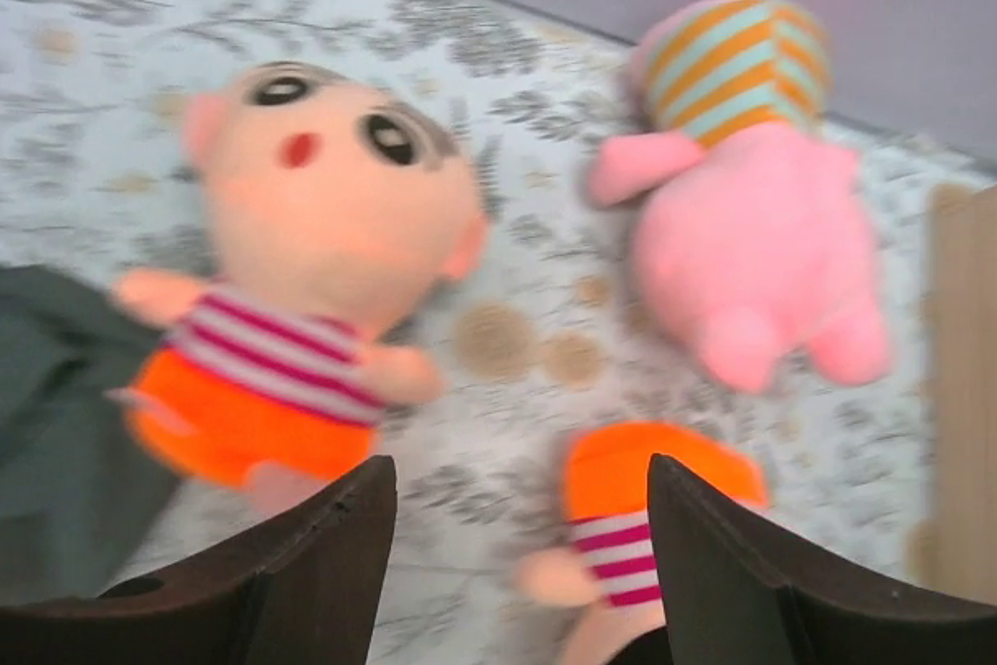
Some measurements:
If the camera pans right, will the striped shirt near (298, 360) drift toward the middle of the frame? No
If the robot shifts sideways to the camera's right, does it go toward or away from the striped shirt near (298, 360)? Away from
